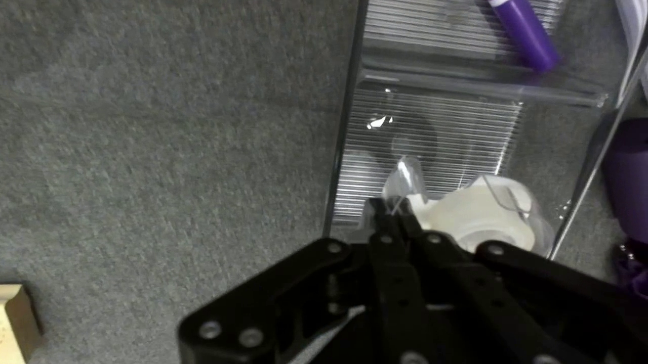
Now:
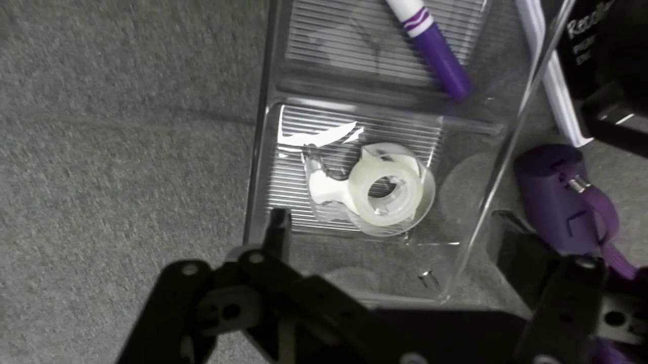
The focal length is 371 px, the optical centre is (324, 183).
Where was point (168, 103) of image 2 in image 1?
[233, 92]
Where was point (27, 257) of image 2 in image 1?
[89, 258]
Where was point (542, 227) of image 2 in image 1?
[632, 210]
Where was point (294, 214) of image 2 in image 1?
[360, 205]
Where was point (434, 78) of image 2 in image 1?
[511, 51]
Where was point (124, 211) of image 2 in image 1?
[186, 208]
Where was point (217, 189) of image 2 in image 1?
[281, 181]
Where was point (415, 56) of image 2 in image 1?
[492, 28]
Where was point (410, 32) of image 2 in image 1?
[492, 2]
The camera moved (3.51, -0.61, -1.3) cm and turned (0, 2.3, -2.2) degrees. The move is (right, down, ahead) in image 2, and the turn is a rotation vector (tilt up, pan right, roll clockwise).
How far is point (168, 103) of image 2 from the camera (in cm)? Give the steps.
Same point in image 1: (233, 92)
Lens distortion: small
Corrected for the turn = (233, 92) rotated by (0, -2.3, 2.2) degrees = (221, 87)
Disparity in x = 221 − 168 = 53 px
Pixels from centre = 221 − 324 = -103 px
Depth = (focal length × move right − pixels from centre × move ahead) ÷ disparity = (371 × 3.51 − (-103) × (-1.3)) ÷ 53 = (1302.21 − 133.9) ÷ 53 = 1168.31 ÷ 53 = 22.0 cm
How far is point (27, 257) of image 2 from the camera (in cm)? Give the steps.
Same point in image 1: (89, 258)
Lens distortion: small
Corrected for the turn = (89, 258) rotated by (0, -2.3, 2.2) degrees = (65, 250)
Disparity in x = 65 − 27 = 38 px
Pixels from centre = 65 − 324 = -259 px
Depth = (focal length × move right − pixels from centre × move ahead) ÷ disparity = (371 × 3.51 − (-259) × (-1.3)) ÷ 38 = (1302.21 − 336.7) ÷ 38 = 965.51 ÷ 38 = 25.4 cm
